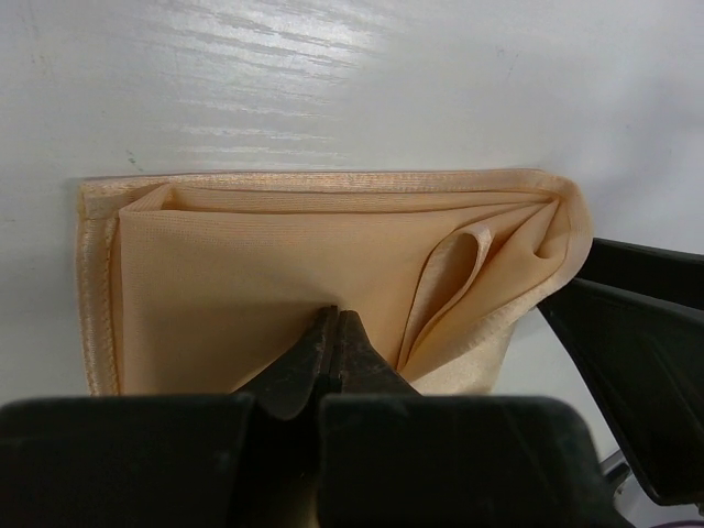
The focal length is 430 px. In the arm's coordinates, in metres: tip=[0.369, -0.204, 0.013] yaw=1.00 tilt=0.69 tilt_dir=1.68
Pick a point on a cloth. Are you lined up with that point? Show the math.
Cloth: pixel (206, 270)
Spot straight below the gripper: (330, 310)
Offset right in the picture: about -0.041 m
Offset up in the picture: about 0.030 m
Picture right, in the arm's axes = (cos(yaw), sin(yaw)) = (cos(1.00), sin(1.00)) = (0.540, 0.841)
Picture up, in the arm's axes = (-sin(yaw), cos(yaw)) = (-0.841, 0.540)
Move = offset right * picture right + offset up * picture up = -0.041 * (0.540, 0.841) + 0.030 * (-0.841, 0.540) = (-0.047, -0.018) m
Target = tip + move = (0.369, -0.204) + (-0.047, -0.018) = (0.322, -0.222) m
Length of the move = sqrt((-0.047)^2 + (-0.018)^2) = 0.050 m
Lined up (within 0.02 m)? 0.050 >= 0.02, so no
